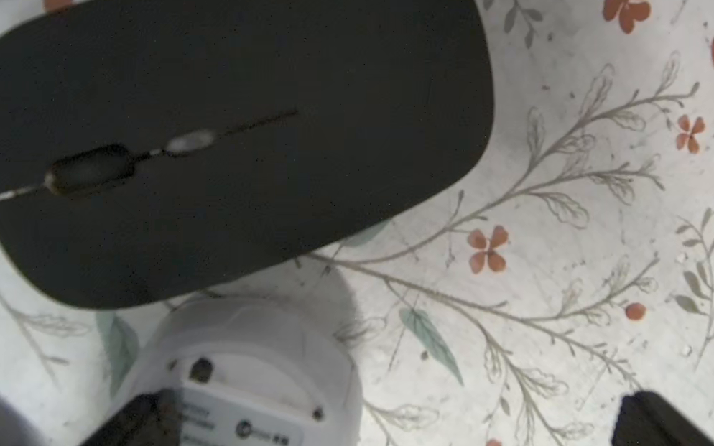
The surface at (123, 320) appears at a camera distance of 12.2 cm.
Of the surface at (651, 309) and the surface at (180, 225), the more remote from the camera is the surface at (651, 309).
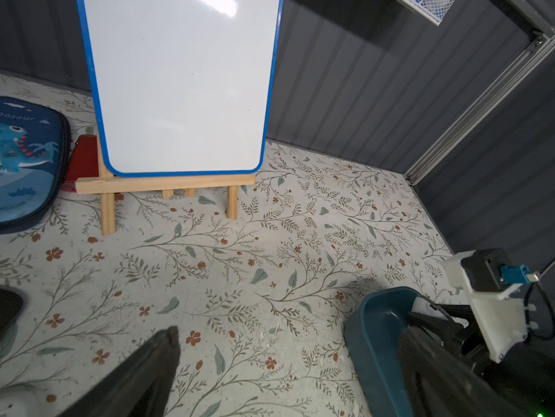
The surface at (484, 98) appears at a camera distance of 64.5 cm.
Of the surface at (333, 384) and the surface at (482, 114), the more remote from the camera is the surface at (482, 114).
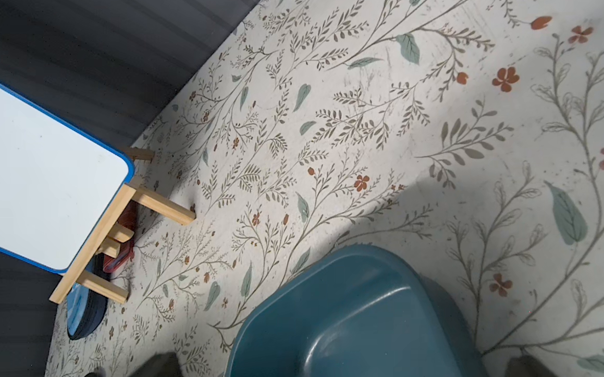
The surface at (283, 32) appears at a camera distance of 43.7 cm.
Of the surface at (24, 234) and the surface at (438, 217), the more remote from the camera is the surface at (24, 234).
